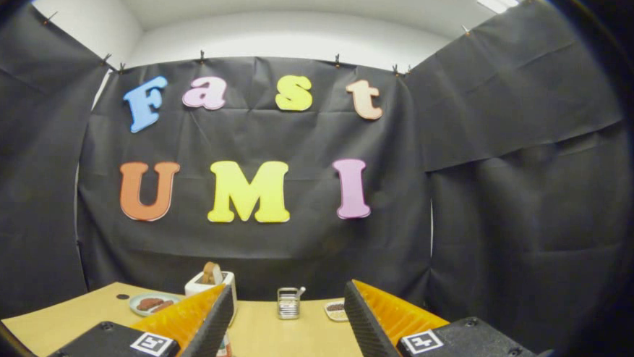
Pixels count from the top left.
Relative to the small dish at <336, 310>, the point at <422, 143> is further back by 0.522 m.
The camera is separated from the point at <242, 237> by 0.909 m.
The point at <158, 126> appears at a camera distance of 0.999 m.
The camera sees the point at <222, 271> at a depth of 0.839 m.
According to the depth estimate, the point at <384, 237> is 1.029 m from the camera.
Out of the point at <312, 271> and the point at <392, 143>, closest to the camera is the point at <312, 271>.
